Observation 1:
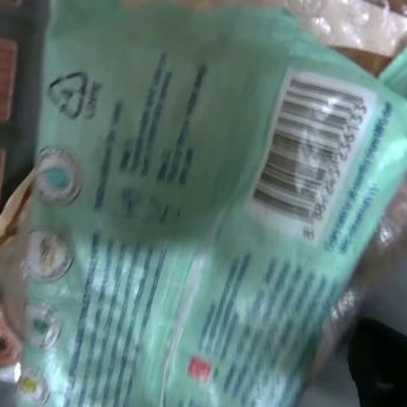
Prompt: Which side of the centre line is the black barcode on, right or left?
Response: Right

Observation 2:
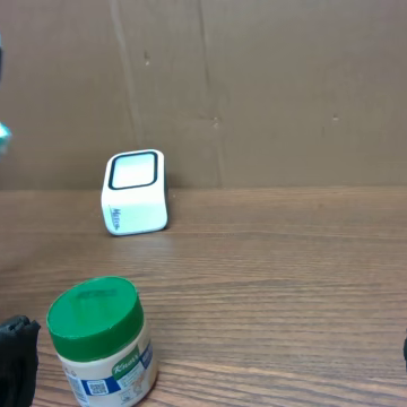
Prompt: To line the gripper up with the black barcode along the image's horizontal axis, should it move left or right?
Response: Left

